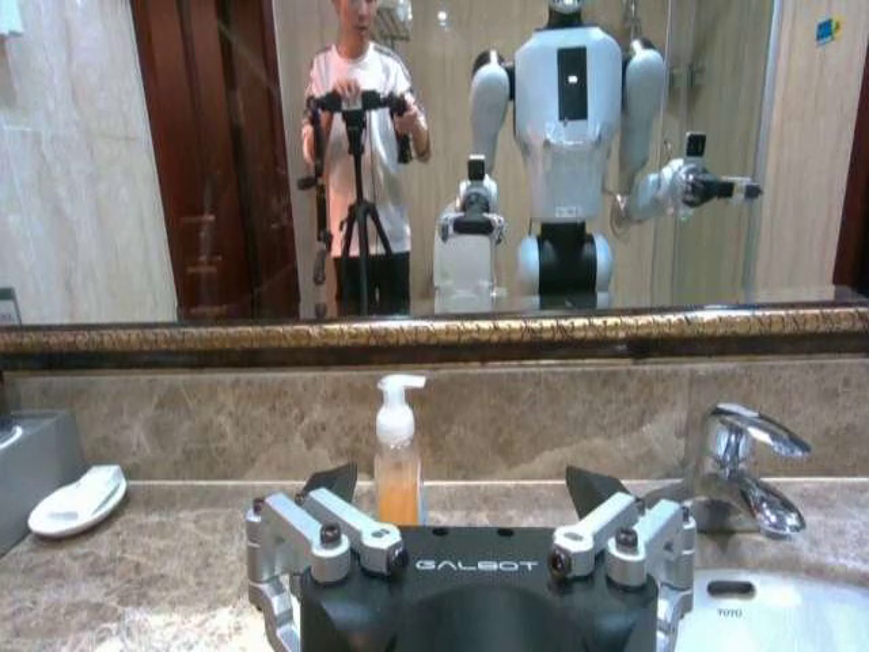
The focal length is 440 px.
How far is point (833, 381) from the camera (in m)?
0.54
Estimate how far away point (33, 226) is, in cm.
84.4
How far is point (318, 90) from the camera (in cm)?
165.5
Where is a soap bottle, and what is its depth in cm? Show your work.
Location: (394, 455)
Endpoints: (378, 448), (418, 449)
Size in pixels = √((418 - 378)² + (449 - 448)²) = 40 px
Actual size ≈ 4.3 cm
Depth = focal length · actual size / size in pixels = 440 · 4.3 / 40 = 47.3 cm
